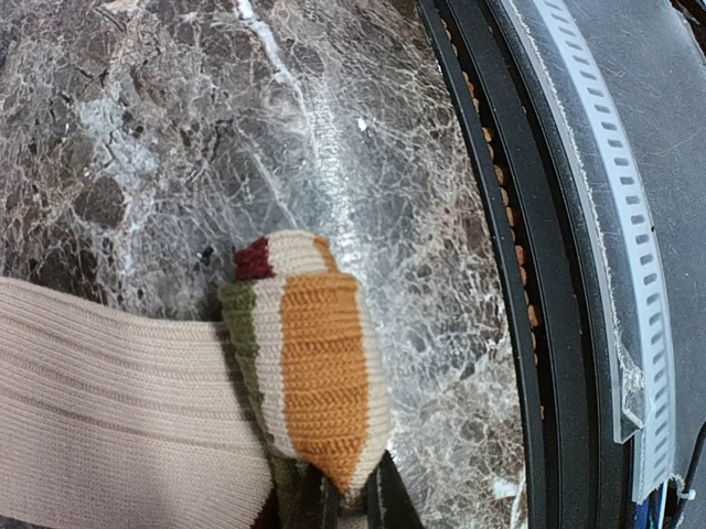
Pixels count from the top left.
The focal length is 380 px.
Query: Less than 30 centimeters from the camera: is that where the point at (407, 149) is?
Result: yes
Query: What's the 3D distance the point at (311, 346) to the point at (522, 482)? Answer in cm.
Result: 11.3
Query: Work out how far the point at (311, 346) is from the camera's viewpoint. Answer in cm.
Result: 7.6
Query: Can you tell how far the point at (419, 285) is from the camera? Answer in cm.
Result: 12.1
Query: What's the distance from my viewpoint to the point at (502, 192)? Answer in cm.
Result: 13.6
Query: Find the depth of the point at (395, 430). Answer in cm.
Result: 11.1
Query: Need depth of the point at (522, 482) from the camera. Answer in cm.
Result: 12.2
